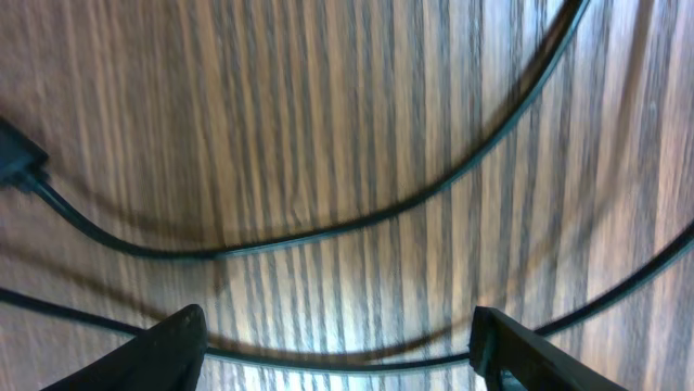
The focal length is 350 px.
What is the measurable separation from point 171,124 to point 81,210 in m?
0.04

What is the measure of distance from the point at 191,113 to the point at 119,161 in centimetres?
2.6

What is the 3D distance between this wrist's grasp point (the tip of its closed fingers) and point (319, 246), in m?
0.02

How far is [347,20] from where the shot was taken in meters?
0.09

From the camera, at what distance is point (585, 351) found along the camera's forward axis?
0.11 metres

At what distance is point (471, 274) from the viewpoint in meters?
0.10

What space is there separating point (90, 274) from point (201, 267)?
0.113 feet

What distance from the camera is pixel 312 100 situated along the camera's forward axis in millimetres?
96

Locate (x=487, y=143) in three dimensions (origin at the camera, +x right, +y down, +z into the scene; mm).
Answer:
(40, -14, 97)

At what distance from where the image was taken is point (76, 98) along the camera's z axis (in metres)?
0.10

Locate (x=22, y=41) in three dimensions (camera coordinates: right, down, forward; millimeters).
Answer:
(-86, -41, 94)

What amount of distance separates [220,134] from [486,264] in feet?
0.28

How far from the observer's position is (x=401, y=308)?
0.11 metres

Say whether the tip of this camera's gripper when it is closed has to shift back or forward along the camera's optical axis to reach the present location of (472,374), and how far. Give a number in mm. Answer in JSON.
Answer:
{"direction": "forward", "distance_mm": 17}

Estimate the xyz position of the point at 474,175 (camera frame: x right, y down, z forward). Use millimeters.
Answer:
(37, -5, 99)

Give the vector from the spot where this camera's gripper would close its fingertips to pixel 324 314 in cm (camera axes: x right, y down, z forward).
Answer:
(-0.6, 0.2, 1.4)

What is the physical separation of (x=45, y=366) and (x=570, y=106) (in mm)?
179

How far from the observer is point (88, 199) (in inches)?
4.01

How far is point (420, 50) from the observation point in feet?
0.31

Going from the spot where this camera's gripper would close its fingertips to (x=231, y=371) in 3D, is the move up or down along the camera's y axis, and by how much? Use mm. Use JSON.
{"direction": "down", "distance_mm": 22}

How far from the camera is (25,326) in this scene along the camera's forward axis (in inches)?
4.34

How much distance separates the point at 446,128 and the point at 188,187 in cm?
7.5
